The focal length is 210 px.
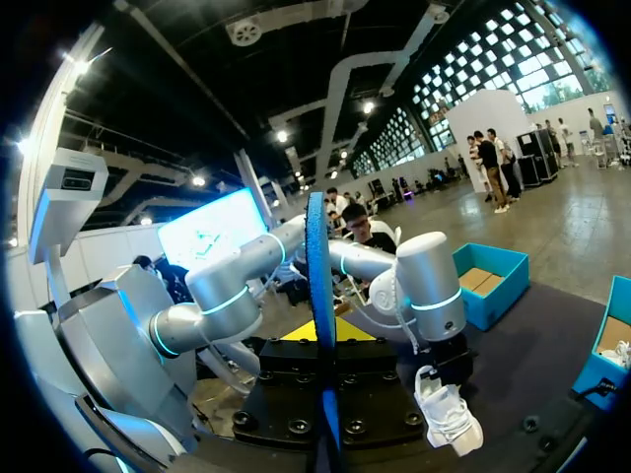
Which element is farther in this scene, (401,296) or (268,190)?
(268,190)

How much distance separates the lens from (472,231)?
3.029 metres

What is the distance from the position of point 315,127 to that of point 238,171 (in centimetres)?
288.0

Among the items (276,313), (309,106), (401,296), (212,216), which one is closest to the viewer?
(401,296)

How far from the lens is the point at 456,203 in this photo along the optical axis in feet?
16.041

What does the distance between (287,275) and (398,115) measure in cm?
660.9

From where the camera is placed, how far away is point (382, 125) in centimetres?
647.9

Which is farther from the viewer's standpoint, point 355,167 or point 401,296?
point 355,167

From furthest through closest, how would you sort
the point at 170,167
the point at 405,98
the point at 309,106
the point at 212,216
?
1. the point at 405,98
2. the point at 309,106
3. the point at 170,167
4. the point at 212,216

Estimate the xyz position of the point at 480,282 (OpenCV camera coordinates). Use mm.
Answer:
(666, 177, 727)

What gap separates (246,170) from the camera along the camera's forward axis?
5.364 m

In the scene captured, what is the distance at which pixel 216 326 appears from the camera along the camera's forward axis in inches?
13.71

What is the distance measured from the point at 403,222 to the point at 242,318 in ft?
18.061

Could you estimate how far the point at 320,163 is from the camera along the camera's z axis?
6.652 m

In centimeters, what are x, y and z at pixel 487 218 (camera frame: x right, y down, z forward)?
(306.1, -46.6, 315.5)

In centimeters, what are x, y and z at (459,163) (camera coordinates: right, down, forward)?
(462.1, -281.0, 592.0)

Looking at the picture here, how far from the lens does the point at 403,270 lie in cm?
32.3

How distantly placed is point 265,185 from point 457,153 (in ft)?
21.992

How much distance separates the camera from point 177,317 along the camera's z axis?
343 millimetres

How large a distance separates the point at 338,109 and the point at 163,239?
5.787 meters

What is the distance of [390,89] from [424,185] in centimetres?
360.9

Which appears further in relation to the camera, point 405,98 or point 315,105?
point 405,98

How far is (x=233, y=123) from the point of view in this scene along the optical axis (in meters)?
4.236
